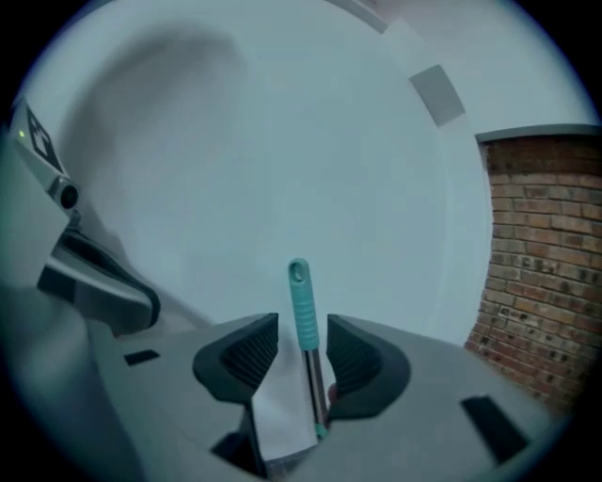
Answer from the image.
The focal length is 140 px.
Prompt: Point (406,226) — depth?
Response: About 23.7 cm.

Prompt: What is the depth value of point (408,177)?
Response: About 24.4 cm.

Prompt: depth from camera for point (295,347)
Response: About 16.7 cm.

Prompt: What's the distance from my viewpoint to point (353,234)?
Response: About 19.0 cm.

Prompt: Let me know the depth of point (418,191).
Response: About 25.4 cm.

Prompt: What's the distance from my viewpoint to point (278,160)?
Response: About 14.1 cm.

